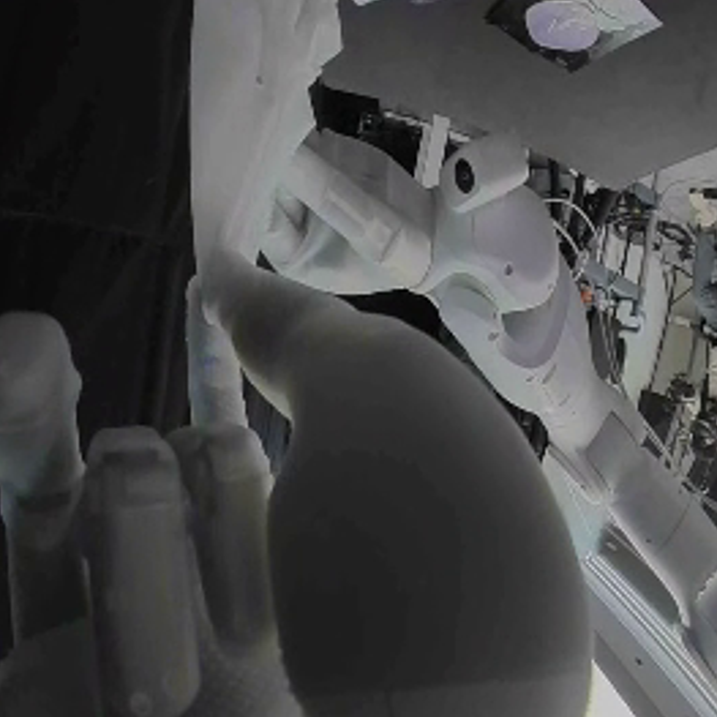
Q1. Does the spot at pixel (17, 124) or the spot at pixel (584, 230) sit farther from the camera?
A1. the spot at pixel (584, 230)

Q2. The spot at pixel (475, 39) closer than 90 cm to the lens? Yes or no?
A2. yes

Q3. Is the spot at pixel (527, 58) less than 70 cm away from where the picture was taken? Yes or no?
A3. yes

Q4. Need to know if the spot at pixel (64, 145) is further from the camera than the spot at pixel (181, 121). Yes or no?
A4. no

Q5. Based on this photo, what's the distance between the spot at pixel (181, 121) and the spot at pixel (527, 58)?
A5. roughly 63 cm

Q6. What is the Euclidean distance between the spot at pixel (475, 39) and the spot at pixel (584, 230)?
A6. roughly 49 cm

